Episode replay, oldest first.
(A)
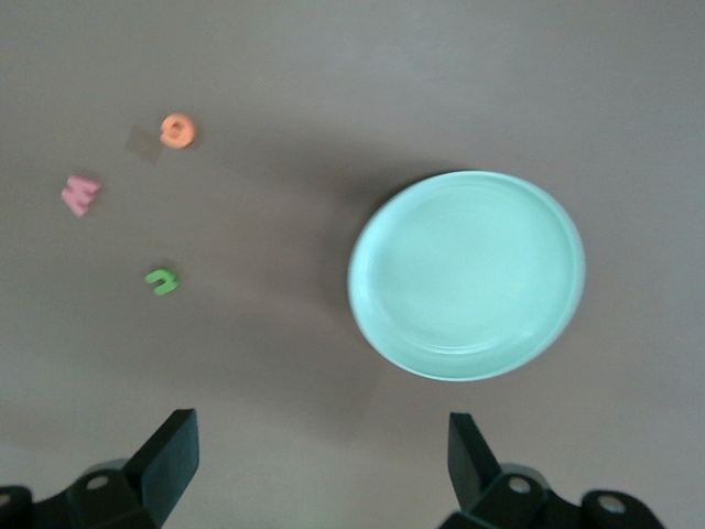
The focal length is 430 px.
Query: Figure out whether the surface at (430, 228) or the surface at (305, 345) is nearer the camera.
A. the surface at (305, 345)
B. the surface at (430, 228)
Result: B.
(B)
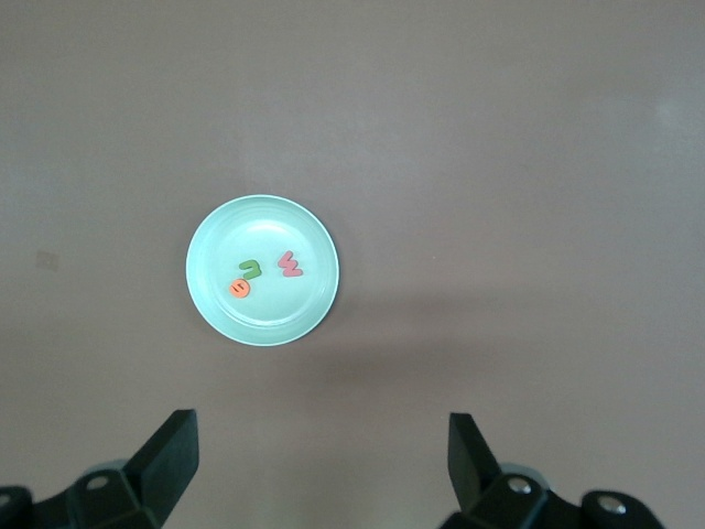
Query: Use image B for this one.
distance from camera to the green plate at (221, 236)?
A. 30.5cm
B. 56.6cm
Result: B.
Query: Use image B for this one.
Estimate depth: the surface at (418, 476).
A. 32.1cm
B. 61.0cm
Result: B.
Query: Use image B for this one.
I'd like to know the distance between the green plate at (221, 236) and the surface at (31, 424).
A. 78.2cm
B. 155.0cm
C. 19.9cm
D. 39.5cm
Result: D.
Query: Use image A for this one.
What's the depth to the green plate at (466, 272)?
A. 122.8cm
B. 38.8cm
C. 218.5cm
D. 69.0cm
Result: B.
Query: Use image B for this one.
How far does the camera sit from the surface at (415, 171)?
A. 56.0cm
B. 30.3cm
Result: A.
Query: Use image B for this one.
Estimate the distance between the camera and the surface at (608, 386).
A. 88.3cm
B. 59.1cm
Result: B.
